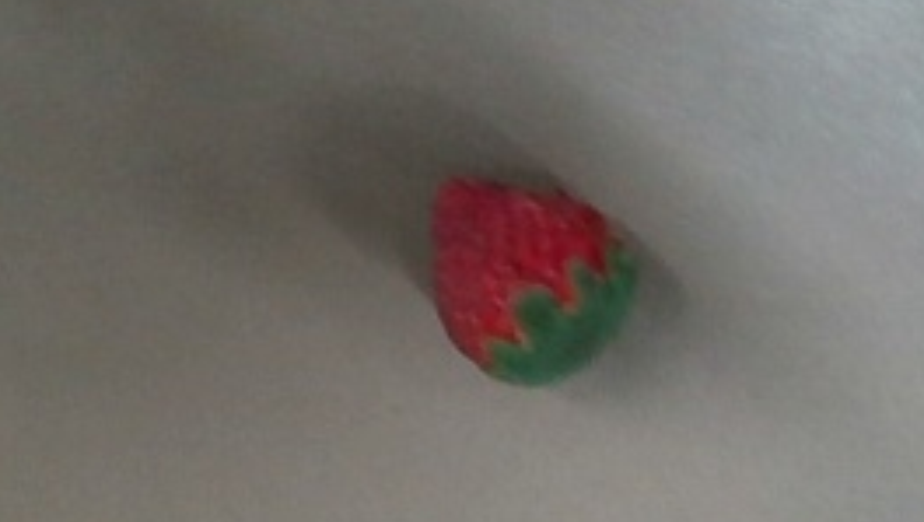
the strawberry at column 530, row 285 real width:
32 mm
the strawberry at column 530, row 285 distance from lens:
211 mm
